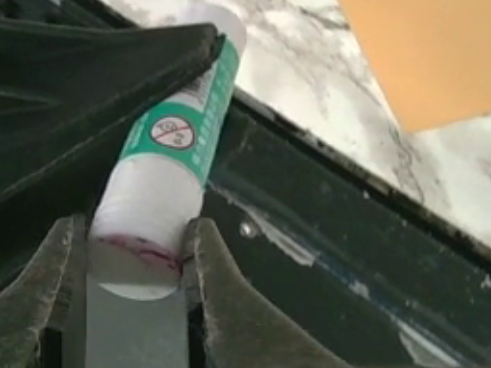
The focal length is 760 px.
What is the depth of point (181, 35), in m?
0.17
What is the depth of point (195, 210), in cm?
15.3
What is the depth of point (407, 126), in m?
0.37
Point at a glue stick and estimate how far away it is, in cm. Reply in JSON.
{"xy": [153, 201], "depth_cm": 14.6}
